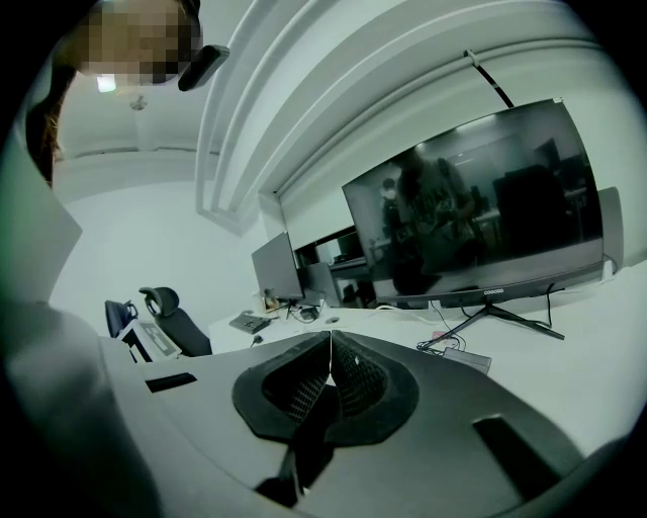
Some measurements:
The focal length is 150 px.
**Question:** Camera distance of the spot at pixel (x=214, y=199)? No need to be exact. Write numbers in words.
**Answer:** one hundred thirty-six centimetres

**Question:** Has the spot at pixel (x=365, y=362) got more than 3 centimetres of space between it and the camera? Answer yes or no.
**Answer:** yes

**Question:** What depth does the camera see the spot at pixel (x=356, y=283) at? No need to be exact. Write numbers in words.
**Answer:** one hundred six centimetres

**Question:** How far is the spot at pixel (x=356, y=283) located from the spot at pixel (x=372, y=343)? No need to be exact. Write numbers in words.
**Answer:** one hundred centimetres

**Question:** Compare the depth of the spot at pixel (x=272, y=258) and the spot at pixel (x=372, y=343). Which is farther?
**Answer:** the spot at pixel (x=272, y=258)

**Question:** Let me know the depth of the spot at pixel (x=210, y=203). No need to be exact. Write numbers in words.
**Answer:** one hundred forty-two centimetres

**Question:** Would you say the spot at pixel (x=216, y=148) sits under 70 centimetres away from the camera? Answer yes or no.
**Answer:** no

